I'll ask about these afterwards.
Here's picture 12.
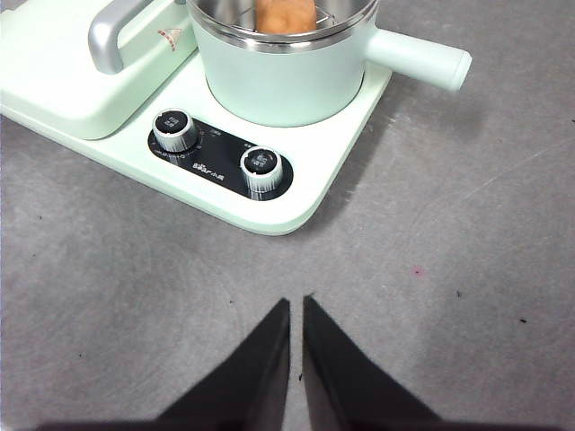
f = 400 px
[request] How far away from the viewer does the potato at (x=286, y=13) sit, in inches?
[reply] 12.6
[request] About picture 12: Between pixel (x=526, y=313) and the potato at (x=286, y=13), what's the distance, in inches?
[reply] 12.3
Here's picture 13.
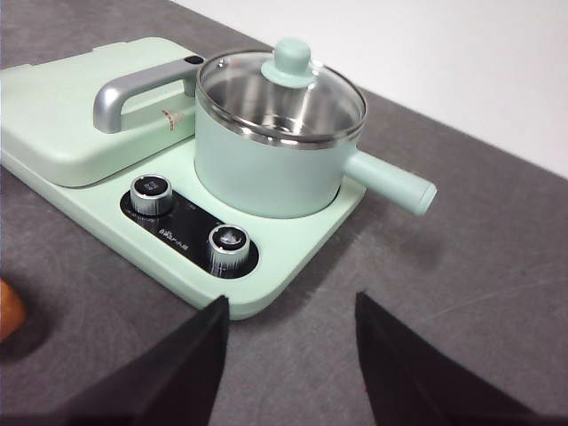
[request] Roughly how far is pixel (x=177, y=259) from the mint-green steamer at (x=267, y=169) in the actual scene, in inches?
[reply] 4.0
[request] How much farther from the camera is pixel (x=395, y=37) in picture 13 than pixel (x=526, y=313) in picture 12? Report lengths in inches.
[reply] 14.7
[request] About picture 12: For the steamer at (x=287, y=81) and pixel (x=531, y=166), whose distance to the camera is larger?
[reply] pixel (x=531, y=166)
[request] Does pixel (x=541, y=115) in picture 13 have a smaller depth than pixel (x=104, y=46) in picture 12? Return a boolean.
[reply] False
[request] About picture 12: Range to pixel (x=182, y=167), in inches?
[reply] 13.3
